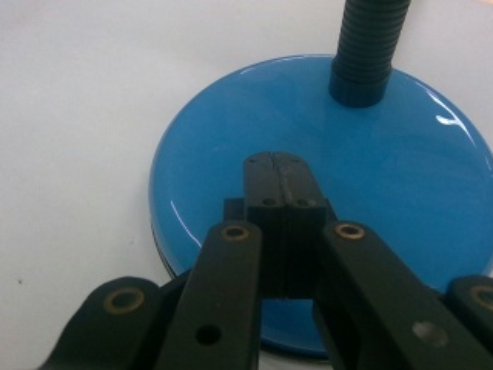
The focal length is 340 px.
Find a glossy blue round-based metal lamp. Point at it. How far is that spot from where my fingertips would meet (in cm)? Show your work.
Where the fingertips would meet: at (274, 204), depth ≈ 11.2 cm
Glossy blue round-based metal lamp: at (390, 144), depth ≈ 13.1 cm
Forward = object depth − fingertip depth = 13.1 − 11.2 = 1.9 cm
Right of the fingertips ≈ 4.7 cm
Down from the fingertips ≈ -2.2 cm
Straight-line distance = √(forward² + right² + down²) = √(1.9² + 4.7² + (-2.2)²) = 5.5 cm
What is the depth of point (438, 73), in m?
0.190
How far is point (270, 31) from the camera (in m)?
0.221
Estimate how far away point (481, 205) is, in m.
0.116
